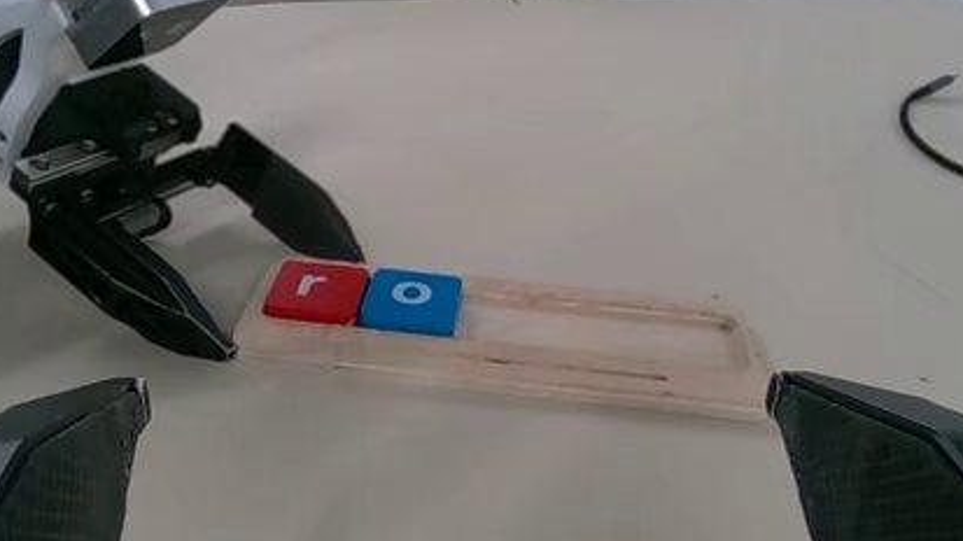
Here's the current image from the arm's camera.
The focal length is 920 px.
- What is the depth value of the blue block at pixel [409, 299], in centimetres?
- 32.8 cm
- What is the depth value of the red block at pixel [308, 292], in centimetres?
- 33.0 cm
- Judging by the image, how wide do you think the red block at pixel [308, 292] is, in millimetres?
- 34 mm
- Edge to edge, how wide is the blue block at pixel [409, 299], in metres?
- 0.034 m
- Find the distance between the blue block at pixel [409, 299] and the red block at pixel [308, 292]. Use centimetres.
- 3.6 cm
